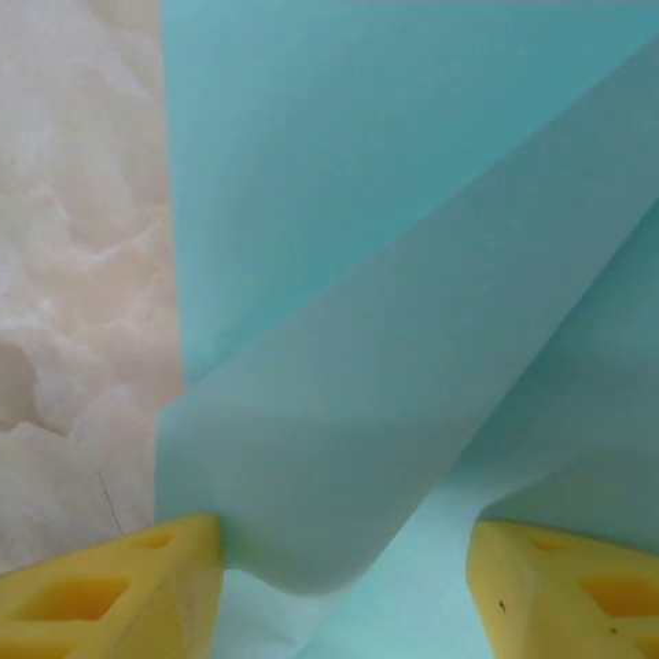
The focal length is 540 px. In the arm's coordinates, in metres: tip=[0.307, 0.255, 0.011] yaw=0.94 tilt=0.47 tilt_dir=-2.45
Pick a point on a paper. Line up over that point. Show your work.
Paper: at (321, 433)
Going straight down, the gripper lands at: (359, 533)
Offset right in the picture ≈ -0.006 m
Offset up in the picture ≈ 0.019 m
Picture right, in the arm's axes = (cos(yaw), sin(yaw)) = (cos(0.94), sin(0.94)) = (0.590, 0.808)
Picture up, in the arm's axes = (-sin(yaw), cos(yaw)) = (-0.808, 0.590)
Move = offset right × picture right + offset up × picture up = -0.006 × (0.590, 0.808) + 0.019 × (-0.808, 0.590) = (-0.019, 0.006) m
Target = tip + move = (0.307, 0.255) + (-0.019, 0.006) = (0.288, 0.261) m
Length of the move = √((-0.019)² + 0.006²) = 0.01992 m
Lined up before moving (within 0.02 m)? 0.01992 < 0.02, so yes
